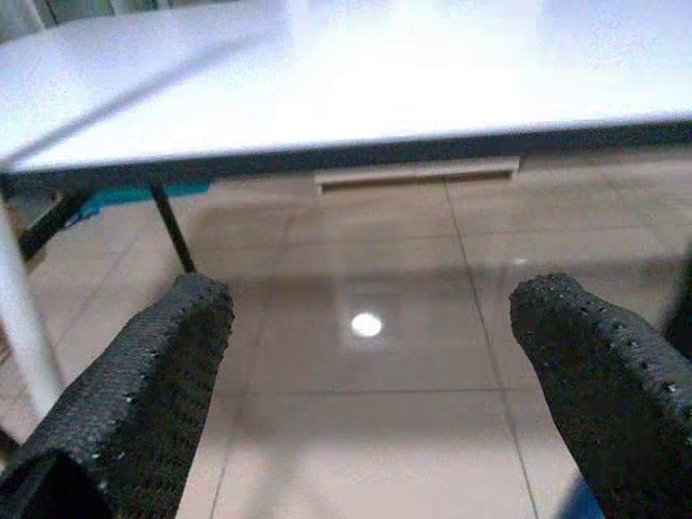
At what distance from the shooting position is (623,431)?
67 mm

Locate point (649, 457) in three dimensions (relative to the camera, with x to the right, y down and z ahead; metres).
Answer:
(0.044, 0.030, 0.062)

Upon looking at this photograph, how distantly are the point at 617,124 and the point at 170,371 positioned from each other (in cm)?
24.2

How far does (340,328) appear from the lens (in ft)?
3.403

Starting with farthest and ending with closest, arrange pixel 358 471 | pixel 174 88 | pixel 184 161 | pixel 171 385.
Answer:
pixel 358 471, pixel 174 88, pixel 184 161, pixel 171 385

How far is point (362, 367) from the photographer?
0.944 metres

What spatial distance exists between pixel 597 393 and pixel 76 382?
0.083 m

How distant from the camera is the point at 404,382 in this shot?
903mm

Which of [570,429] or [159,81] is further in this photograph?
[159,81]

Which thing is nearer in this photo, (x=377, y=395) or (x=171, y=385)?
(x=171, y=385)

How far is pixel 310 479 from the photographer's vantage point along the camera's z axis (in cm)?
77.8

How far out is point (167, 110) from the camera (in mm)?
306

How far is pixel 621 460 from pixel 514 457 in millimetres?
804

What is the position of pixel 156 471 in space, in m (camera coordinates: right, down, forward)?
(-0.028, 0.032, 0.064)

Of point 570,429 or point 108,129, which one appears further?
point 108,129

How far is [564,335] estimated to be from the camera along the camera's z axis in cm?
8.2

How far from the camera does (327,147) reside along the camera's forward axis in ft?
0.778

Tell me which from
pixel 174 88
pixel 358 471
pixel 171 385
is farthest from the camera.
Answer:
pixel 358 471

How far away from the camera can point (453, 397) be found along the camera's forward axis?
0.862 m

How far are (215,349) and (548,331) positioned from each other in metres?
0.068

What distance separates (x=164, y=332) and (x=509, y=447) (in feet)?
2.768

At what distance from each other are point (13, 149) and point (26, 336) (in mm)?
125

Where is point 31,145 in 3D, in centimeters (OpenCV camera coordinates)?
(-20.8, -7.2, 28.5)
